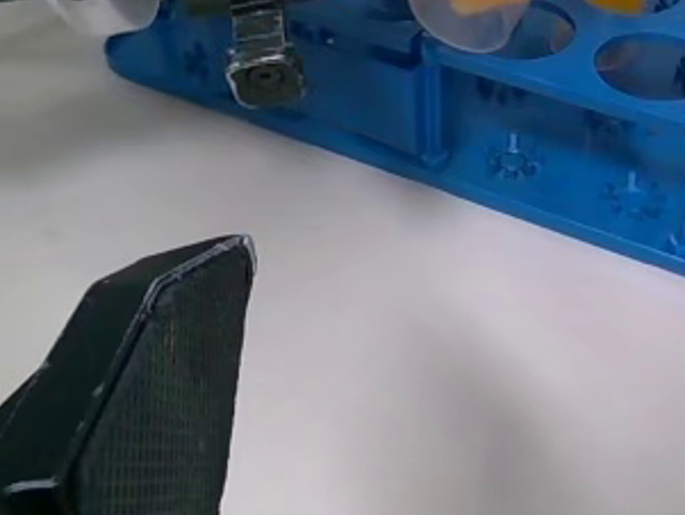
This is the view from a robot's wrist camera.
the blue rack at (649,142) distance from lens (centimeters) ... 20.1
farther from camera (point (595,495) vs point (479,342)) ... point (479,342)
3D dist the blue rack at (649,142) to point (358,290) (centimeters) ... 7.6
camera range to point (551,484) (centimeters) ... 17.7
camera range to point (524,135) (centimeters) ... 21.9
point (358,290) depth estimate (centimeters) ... 21.7
